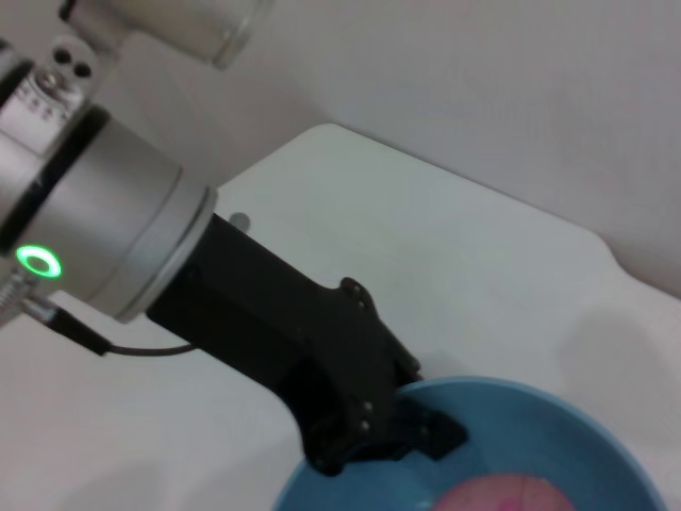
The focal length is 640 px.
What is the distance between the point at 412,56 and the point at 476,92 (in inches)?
2.39

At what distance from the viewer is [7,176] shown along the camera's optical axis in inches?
8.19

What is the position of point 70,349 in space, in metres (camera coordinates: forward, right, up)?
(0.572, -0.244, -0.082)

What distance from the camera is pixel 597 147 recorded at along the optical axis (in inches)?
16.03

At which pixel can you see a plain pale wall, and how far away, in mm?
[511, 86], 430 mm

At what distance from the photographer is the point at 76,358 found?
1.837ft

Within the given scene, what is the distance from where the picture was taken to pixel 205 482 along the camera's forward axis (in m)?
0.422

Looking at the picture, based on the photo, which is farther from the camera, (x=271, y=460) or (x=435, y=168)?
(x=435, y=168)

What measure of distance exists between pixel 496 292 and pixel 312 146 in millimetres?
298

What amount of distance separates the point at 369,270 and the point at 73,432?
0.259 meters

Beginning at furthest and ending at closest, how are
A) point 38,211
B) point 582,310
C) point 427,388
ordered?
point 582,310
point 427,388
point 38,211

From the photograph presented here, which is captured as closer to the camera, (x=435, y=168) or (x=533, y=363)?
(x=533, y=363)

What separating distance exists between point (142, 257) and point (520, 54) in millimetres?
283

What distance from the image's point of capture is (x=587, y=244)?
466mm

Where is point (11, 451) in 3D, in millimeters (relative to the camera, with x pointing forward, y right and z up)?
(505, -262, -152)

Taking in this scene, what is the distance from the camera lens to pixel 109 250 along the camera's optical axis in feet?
0.730

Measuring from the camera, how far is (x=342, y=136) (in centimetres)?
66.2

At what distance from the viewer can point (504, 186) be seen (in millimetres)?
514
